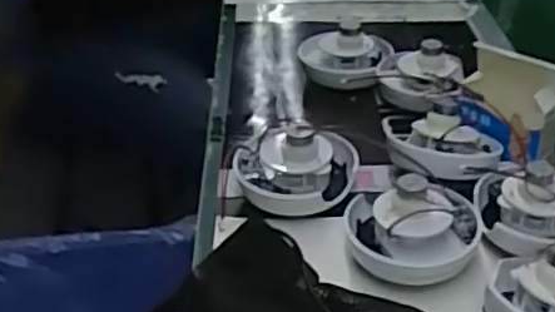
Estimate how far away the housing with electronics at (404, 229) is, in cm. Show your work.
Endpoints: (345, 230), (481, 230)
Actual size ≈ 11.0 cm
Size in the image = 481 - 345 = 136 px
Focal length ≈ 750 px
Distance = focal length * actual size / size in the image = 750 * 11.0 / 136 = 60.7 cm
